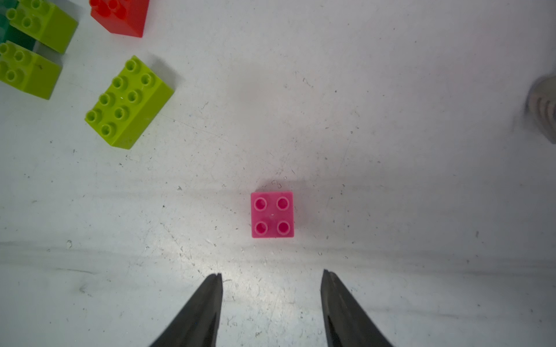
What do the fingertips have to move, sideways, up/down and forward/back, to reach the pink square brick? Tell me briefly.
Should be 0.1 centimeters left, 0.4 centimeters up and 5.8 centimeters forward.

